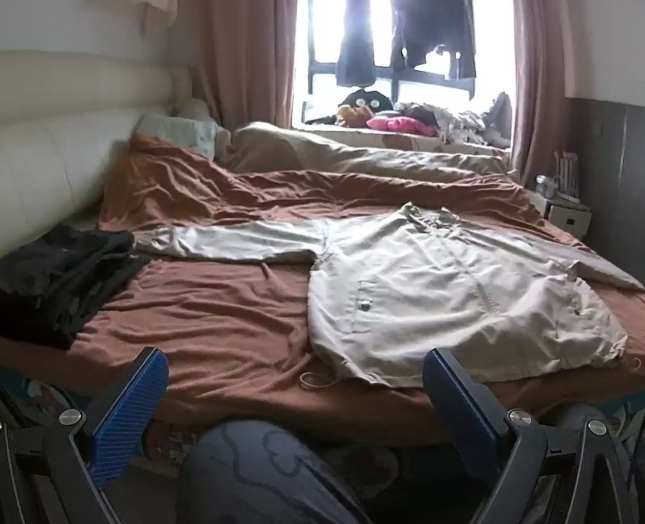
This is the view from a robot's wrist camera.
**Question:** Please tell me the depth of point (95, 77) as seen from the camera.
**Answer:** ~854mm.

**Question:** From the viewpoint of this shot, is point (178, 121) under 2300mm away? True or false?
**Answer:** True.

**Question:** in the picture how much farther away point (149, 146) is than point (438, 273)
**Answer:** ~420mm.

